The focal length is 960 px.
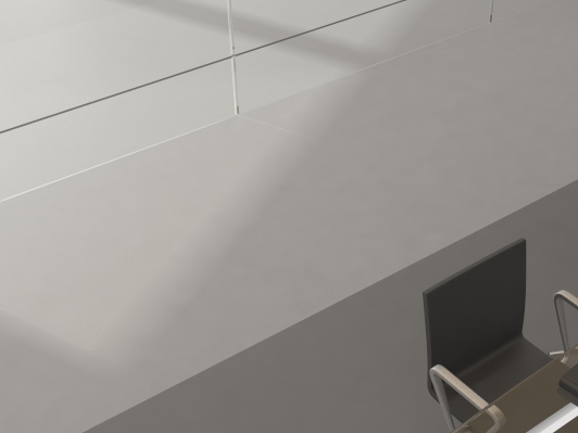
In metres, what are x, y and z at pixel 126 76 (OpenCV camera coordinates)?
(-0.76, -0.66, 4.66)

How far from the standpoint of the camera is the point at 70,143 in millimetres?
4660

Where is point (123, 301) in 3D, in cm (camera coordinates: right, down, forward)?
(-68, 35, 400)

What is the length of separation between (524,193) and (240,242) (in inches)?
54.0

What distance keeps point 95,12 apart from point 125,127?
621 millimetres

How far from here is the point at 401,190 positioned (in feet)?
15.0

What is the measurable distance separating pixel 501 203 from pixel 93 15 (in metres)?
2.04

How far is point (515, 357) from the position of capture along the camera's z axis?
307 cm

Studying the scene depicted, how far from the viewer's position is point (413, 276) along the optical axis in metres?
4.06

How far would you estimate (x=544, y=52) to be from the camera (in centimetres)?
569

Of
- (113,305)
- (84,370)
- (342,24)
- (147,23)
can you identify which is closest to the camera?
(84,370)

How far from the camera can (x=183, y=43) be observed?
4.76 m

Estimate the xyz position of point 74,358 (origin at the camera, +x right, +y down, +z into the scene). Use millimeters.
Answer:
(-817, 545, 3744)

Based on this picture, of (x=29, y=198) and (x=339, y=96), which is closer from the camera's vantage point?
(x=29, y=198)

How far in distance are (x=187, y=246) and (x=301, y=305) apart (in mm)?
642

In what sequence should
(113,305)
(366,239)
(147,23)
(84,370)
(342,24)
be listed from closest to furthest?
(84,370), (113,305), (366,239), (147,23), (342,24)

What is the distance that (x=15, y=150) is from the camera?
14.8 feet

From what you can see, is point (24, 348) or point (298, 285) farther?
point (298, 285)

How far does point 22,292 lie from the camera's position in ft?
13.4

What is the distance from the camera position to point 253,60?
506 centimetres

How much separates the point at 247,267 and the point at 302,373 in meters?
0.68

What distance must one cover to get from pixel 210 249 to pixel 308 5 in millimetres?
1566

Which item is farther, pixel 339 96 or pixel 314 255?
pixel 339 96
